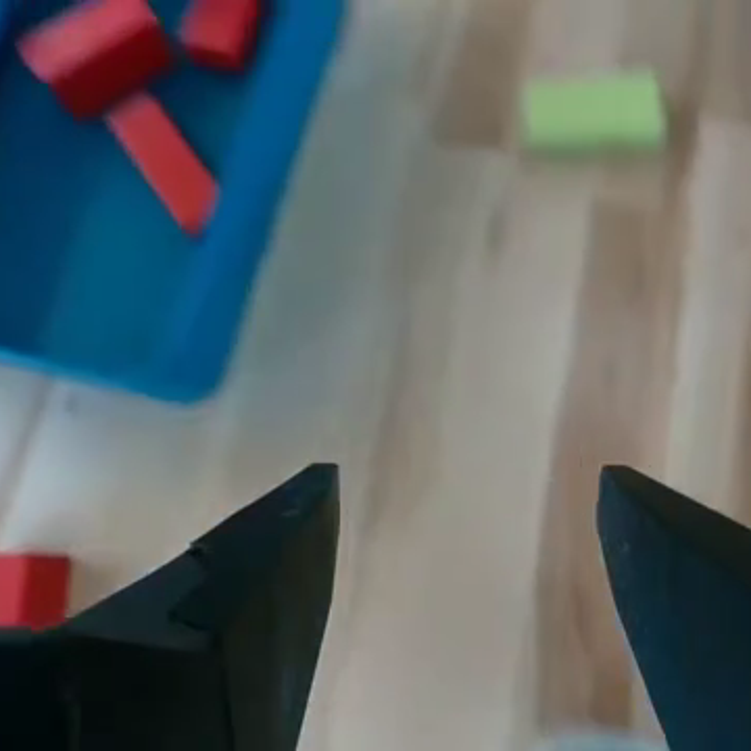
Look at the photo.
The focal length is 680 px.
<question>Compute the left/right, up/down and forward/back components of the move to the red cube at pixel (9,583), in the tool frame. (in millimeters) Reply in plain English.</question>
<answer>Measured from the fingertips in the gripper frame, the red cube at pixel (9,583) lies 163 mm left, 100 mm down and 112 mm forward.</answer>
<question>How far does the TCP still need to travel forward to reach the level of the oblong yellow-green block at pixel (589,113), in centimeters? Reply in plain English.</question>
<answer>Along where the gripper points, the separation between its tips and the oblong yellow-green block at pixel (589,113) is 23.2 cm.</answer>
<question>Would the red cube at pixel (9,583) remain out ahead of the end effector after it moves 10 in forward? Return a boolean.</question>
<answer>false</answer>
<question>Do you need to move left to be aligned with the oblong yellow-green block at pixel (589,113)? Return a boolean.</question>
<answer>false</answer>
